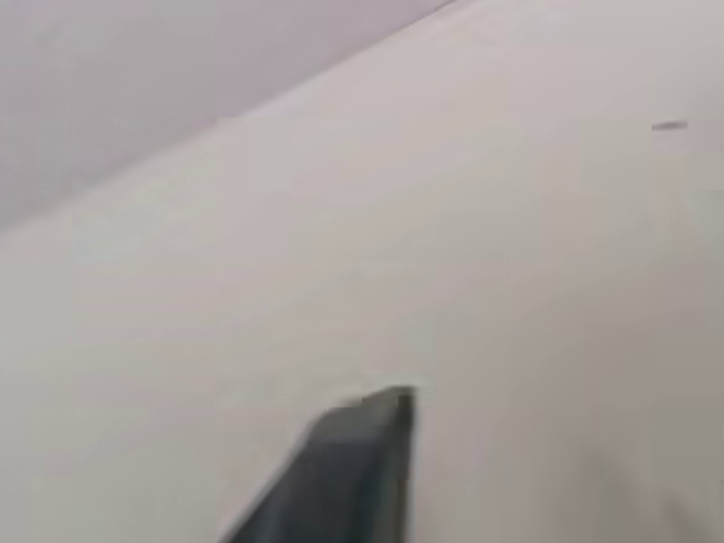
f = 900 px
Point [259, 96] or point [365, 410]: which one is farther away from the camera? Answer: point [259, 96]
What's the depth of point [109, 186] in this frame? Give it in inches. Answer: about 8.2 inches
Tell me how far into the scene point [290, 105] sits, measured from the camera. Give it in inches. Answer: about 8.8 inches
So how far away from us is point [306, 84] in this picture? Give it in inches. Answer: about 9.1 inches
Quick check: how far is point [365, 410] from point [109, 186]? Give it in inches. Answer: about 5.1 inches
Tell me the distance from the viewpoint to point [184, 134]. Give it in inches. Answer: about 8.6 inches
